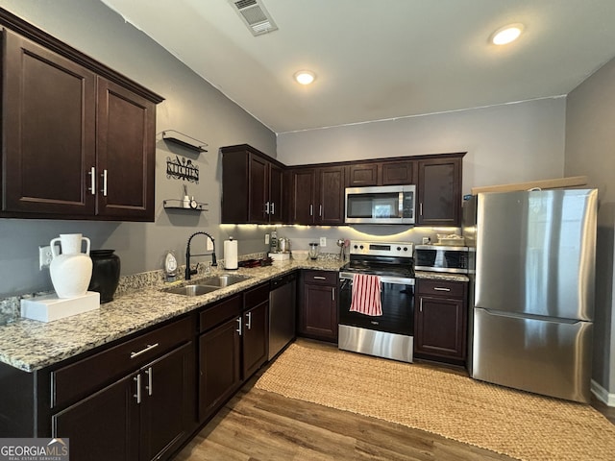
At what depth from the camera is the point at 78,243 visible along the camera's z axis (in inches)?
55.7

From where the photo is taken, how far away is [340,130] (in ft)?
12.5

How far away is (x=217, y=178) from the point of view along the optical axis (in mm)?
2805

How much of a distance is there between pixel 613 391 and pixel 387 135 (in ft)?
10.9

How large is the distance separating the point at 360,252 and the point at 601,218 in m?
2.23

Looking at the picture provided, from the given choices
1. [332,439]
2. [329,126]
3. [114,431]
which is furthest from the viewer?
[329,126]

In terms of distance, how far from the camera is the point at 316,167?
353 centimetres

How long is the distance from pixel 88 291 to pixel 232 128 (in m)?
2.23

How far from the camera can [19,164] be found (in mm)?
1123

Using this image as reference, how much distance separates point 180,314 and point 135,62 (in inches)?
75.1

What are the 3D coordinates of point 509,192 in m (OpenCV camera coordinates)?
(1.77, -0.33, 2.24)

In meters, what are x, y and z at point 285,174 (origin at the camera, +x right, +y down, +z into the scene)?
(-0.31, -0.80, 3.64)

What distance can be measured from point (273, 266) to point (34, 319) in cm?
210

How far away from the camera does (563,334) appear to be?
2135 millimetres

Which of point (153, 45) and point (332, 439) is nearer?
point (332, 439)

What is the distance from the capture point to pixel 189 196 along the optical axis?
2.46 m

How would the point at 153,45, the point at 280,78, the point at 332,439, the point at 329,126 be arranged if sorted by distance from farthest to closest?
1. the point at 329,126
2. the point at 280,78
3. the point at 153,45
4. the point at 332,439

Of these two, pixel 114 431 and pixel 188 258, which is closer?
pixel 114 431

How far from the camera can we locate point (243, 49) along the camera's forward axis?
2.14 m

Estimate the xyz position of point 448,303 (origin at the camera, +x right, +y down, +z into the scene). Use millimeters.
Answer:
(1444, 754, 2621)

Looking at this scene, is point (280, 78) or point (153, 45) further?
point (280, 78)

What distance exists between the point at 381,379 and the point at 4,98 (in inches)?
122

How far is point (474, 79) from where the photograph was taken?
2562mm
